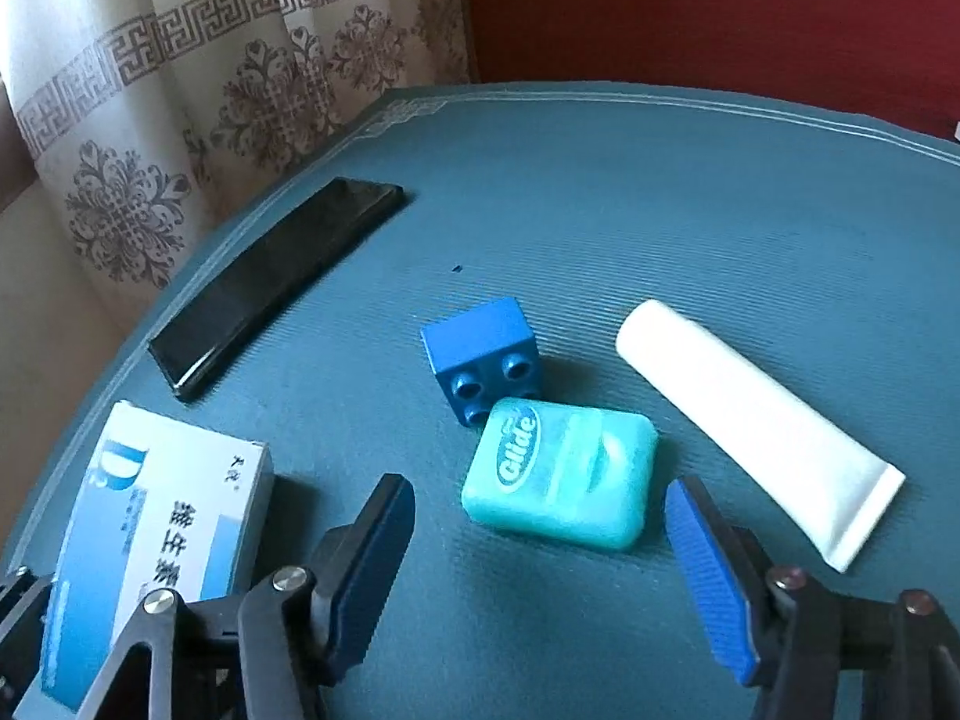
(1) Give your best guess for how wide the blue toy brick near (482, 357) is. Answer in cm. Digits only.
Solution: 3.0
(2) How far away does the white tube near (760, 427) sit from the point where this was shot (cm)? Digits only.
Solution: 12.3
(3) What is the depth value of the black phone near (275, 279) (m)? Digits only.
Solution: 0.218
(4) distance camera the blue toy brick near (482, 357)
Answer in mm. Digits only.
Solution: 134
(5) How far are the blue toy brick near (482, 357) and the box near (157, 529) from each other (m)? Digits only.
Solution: 0.114
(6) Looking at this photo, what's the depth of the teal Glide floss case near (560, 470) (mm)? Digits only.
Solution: 123
